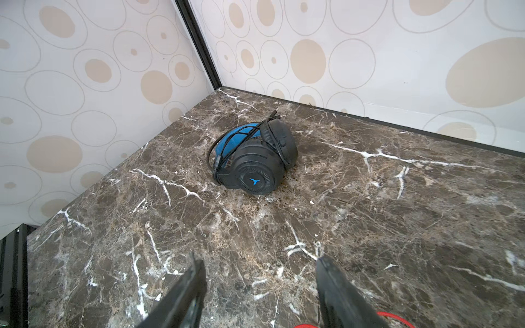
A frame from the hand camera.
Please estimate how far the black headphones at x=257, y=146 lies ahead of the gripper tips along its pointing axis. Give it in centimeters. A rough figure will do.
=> 24 cm
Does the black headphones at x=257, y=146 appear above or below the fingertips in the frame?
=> above
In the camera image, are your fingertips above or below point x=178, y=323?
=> above
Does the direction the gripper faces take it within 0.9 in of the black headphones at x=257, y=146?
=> no
